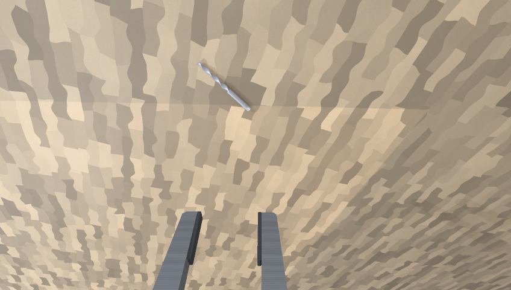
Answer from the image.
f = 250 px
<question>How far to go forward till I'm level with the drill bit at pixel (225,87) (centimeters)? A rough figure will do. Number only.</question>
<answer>10</answer>
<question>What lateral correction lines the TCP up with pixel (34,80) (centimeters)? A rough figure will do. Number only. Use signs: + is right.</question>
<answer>-14</answer>
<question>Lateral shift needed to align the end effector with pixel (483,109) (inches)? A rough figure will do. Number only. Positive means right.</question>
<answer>+7</answer>
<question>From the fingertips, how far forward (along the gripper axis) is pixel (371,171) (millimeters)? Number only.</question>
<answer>103</answer>
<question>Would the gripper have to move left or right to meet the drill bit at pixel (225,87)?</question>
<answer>left</answer>
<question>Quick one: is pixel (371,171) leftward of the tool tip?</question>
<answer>No</answer>
